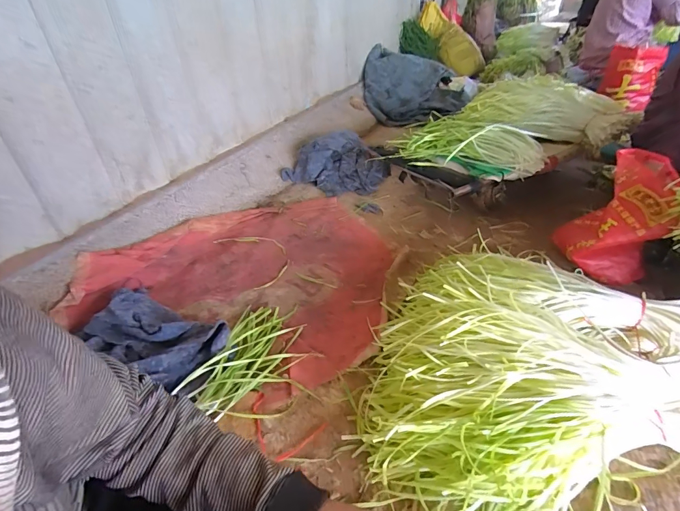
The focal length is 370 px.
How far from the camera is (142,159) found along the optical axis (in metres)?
1.382

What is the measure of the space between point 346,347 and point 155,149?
1.063 meters

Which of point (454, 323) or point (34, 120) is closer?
point (454, 323)

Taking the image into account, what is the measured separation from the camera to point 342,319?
108.4 centimetres

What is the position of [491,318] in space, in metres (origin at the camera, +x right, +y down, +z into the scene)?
(0.321, 0.133, 0.791)

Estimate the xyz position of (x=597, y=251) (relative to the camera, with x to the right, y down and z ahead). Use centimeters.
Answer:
(76.8, -1.3, 111.1)

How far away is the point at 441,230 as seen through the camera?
1397 millimetres

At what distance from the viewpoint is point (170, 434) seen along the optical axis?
312 millimetres

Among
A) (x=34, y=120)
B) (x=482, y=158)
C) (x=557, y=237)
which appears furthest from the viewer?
(x=482, y=158)

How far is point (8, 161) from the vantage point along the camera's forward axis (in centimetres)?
105.1

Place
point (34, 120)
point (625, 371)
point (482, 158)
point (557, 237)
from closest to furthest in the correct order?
point (625, 371) → point (34, 120) → point (557, 237) → point (482, 158)

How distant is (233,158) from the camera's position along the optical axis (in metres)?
1.748

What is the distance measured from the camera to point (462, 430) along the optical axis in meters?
0.655

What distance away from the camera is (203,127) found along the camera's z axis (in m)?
1.603

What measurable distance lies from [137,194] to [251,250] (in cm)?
48.8

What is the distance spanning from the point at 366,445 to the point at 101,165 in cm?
122.4

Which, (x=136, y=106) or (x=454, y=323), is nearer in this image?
(x=454, y=323)

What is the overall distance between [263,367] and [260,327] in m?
0.133

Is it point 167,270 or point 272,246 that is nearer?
point 167,270

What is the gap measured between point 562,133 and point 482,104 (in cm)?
36.2

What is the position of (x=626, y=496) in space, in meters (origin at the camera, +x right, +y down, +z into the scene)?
(0.512, 0.430, 0.666)

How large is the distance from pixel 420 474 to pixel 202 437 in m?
0.507

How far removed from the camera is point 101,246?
1265mm
